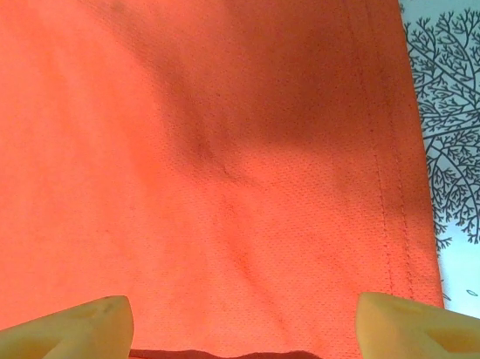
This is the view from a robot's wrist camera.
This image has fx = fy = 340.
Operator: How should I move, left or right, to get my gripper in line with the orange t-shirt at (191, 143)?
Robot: Left.
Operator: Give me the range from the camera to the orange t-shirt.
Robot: 15.3 cm.
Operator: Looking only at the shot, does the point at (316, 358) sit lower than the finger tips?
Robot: Yes.
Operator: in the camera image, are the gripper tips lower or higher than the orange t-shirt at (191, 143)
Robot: Lower.
